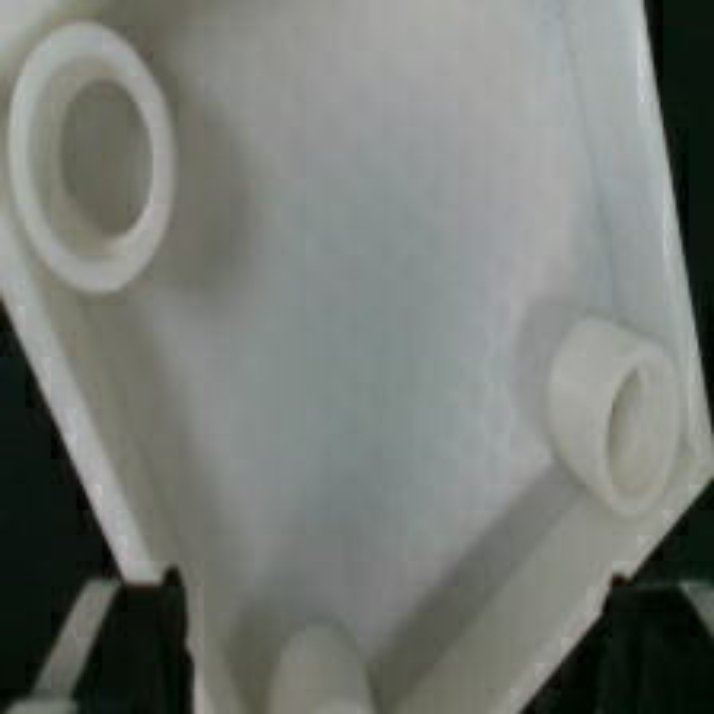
[INFO] farther from camera (the surface at x=629, y=43 vs the surface at x=505, y=387): surface at x=505, y=387
[INFO] farther from camera (the surface at x=390, y=192 vs the surface at x=670, y=78): surface at x=670, y=78
[INFO] farther from camera (the surface at x=240, y=87 vs the surface at x=463, y=361): surface at x=463, y=361
[INFO] depth to the surface at x=435, y=568 (centimetres): 17.7
[INFO] d(the surface at x=670, y=78, the surface at x=240, y=87) (centimetres): 15.2
[INFO] distance from the surface at x=463, y=361 to the surface at x=629, y=43 (centimetres): 7.2
